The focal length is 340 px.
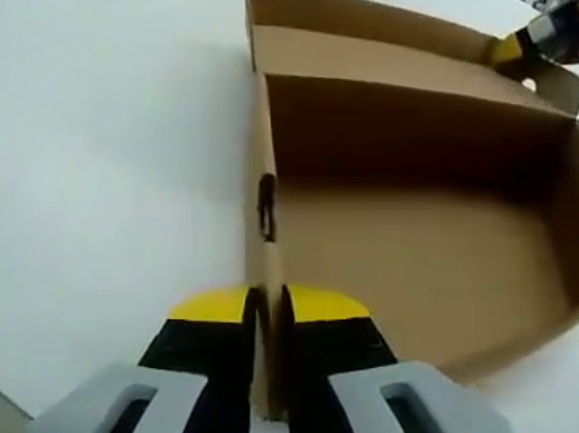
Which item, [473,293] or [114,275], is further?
[473,293]

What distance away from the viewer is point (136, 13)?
1.007ft

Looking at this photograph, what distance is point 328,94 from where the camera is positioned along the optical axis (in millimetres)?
170

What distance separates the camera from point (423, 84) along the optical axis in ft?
0.606

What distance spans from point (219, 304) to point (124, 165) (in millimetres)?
161

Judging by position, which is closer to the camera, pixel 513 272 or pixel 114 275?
pixel 114 275

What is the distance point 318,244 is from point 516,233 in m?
0.180

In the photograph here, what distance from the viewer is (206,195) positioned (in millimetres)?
217

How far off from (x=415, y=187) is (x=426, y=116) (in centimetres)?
6.5

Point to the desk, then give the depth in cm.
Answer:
[24, 108], 21.5 cm

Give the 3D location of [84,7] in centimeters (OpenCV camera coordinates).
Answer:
(-25.9, -25.2, 30.1)

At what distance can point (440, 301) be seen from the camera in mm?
195

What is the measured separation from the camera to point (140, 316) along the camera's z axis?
17.1 cm

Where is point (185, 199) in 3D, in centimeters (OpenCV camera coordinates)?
(-6.7, -1.0, 21.2)

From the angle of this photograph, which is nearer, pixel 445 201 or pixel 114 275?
pixel 114 275

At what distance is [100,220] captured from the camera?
192mm

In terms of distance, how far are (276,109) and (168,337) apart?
13.1cm

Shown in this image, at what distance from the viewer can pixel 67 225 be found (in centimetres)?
18.4
